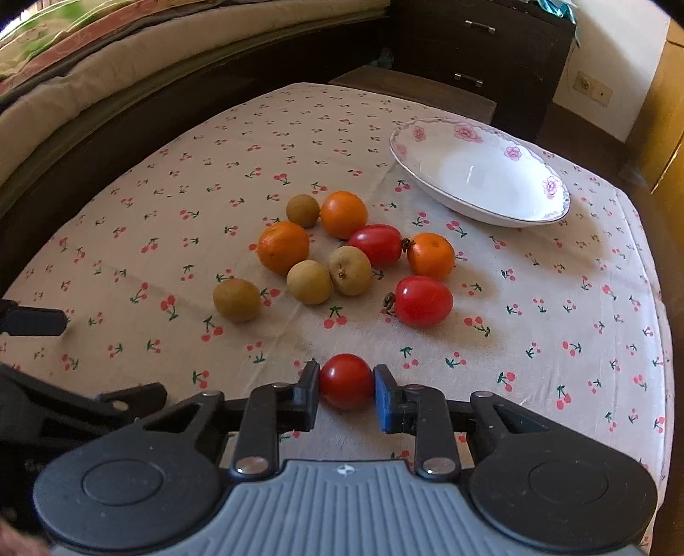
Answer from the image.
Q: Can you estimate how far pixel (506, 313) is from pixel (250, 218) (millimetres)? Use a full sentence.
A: As the crow flies, pixel (250, 218) to pixel (506, 313) is 207 millimetres.
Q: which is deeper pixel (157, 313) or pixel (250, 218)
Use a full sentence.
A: For pixel (157, 313) versus pixel (250, 218), the deeper object is pixel (250, 218).
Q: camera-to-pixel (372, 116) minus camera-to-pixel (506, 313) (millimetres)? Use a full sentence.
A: In this image, pixel (372, 116) is behind pixel (506, 313) by roughly 176 millimetres.
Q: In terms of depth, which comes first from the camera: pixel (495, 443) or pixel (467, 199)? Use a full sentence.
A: Of pixel (495, 443) and pixel (467, 199), the one in front from the camera's view is pixel (495, 443).
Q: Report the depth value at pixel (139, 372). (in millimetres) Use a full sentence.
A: The range from the camera to pixel (139, 372) is 164 millimetres.
